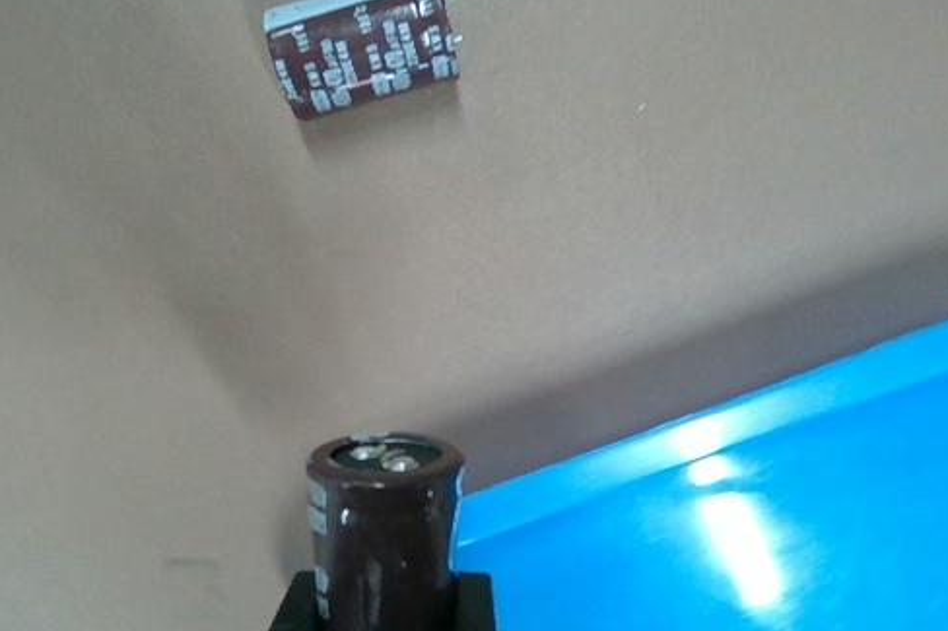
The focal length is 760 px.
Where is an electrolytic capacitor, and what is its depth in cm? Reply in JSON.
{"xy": [385, 604], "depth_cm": 13.4}
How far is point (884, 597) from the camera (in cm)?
26.4
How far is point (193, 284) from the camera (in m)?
0.23
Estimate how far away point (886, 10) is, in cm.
21.2
